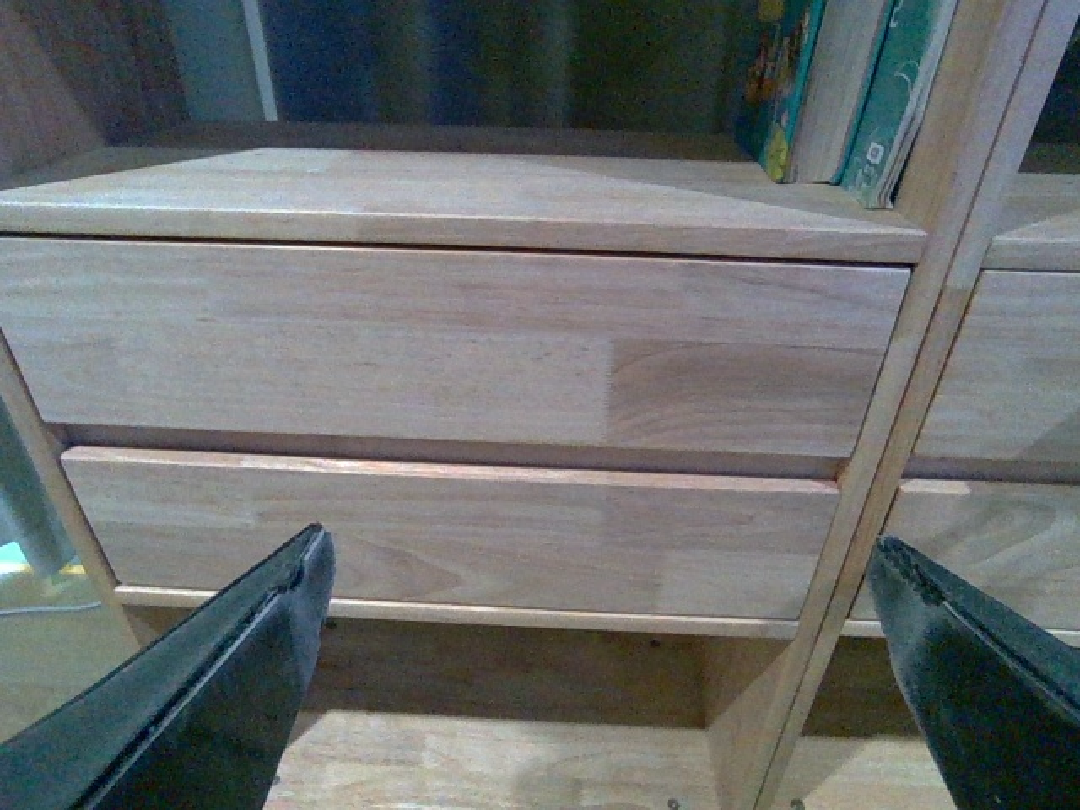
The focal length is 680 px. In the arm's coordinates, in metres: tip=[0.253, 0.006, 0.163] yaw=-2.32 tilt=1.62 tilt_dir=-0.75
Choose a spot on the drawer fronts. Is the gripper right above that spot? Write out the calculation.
Drawer fronts: at (441, 338)
Where the gripper would land: (584, 726)
Offset right in the picture ≈ -0.065 m
Offset up in the picture ≈ 0.309 m
Picture right, in the arm's axes = (cos(yaw), sin(yaw)) = (cos(-2.32), sin(-2.32)) = (-0.681, -0.732)
Picture up, in the arm's axes = (-sin(yaw), cos(yaw)) = (0.732, -0.681)
Move = offset right × picture right + offset up × picture up = -0.065 × (-0.681, -0.732) + 0.309 × (0.732, -0.681) = (0.270, -0.163) m
Goal = tip + move = (0.253, 0.006) + (0.270, -0.163) = (0.523, -0.157) m
Length of the move = √(0.270² + (-0.163)²) = 0.315 m
Lined up (within 0.02 m)? 0.315 ≥ 0.02, so no
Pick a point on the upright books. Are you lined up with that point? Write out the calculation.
Upright books: at (886, 93)
Where the gripper would land: (584, 726)
Offset right in the picture ≈ 0.198 m
Offset up in the picture ≈ 0.356 m
Picture right, in the arm's axes = (cos(yaw), sin(yaw)) = (cos(-2.32), sin(-2.32)) = (-0.681, -0.732)
Picture up, in the arm's axes = (-sin(yaw), cos(yaw)) = (0.732, -0.681)
Move = offset right × picture right + offset up × picture up = 0.198 × (-0.681, -0.732) + 0.356 × (0.732, -0.681) = (0.126, -0.387) m
Goal = tip + move = (0.253, 0.006) + (0.126, -0.387) = (0.379, -0.381) m
Length of the move = √(0.126² + (-0.387)²) = 0.407 m
Lined up (within 0.02 m)? 0.407 ≥ 0.02, so no
